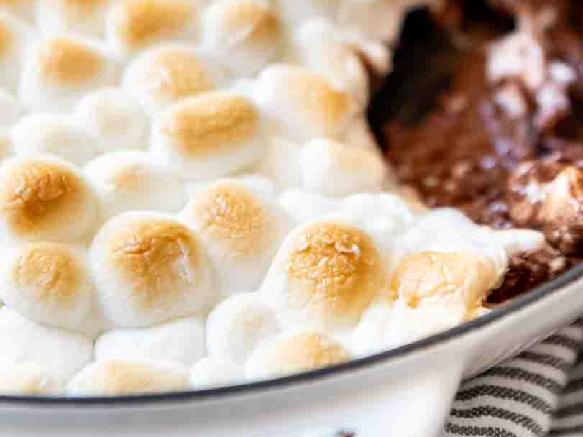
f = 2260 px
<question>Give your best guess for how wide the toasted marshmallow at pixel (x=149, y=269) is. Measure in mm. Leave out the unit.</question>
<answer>21</answer>
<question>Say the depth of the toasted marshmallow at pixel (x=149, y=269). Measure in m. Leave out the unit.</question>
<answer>0.38</answer>
